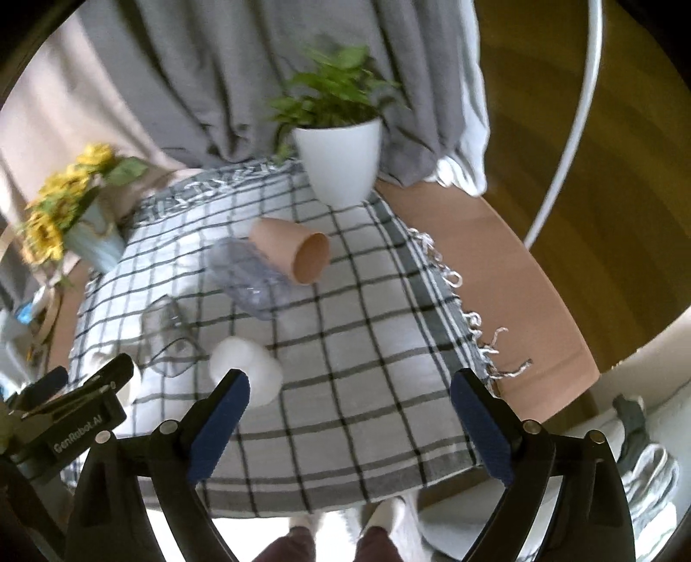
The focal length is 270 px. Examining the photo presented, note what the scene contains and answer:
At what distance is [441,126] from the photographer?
37.0cm

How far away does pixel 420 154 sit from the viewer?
0.42 m

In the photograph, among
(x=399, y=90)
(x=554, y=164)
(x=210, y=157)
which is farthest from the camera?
(x=210, y=157)

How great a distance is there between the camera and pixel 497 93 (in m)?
0.29

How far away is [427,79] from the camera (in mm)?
289

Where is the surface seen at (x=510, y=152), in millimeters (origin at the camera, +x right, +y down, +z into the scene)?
(268, -240, 336)

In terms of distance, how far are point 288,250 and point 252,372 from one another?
0.15 metres

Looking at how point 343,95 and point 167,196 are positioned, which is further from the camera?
point 167,196

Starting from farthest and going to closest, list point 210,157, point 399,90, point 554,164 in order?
point 210,157, point 399,90, point 554,164

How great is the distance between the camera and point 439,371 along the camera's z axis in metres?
0.28

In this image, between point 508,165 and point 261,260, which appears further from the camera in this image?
point 508,165

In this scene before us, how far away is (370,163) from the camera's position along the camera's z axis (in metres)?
0.39

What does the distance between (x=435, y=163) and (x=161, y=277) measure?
1.752 feet

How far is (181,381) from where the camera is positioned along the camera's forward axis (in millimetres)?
283

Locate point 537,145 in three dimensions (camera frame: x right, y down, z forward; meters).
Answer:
(0.279, -0.224, 0.274)

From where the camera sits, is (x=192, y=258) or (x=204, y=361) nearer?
(x=204, y=361)

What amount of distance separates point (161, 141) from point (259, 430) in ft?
2.06

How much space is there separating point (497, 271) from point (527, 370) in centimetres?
15.5

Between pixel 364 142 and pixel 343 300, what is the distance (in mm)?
231

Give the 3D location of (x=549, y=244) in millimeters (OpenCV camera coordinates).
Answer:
(309, -80, 321)

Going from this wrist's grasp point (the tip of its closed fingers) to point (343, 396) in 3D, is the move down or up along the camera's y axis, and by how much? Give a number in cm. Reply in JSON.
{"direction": "down", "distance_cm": 6.9}

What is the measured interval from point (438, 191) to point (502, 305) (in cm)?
26.3

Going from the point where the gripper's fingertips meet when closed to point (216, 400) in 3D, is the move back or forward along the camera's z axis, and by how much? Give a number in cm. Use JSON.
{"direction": "back", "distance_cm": 4.8}

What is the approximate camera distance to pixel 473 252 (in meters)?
0.38

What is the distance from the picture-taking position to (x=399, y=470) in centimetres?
21.9

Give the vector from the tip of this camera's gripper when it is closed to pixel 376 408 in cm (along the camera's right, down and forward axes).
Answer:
(2.7, 8.0, 12.9)

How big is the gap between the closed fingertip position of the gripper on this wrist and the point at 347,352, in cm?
17.0
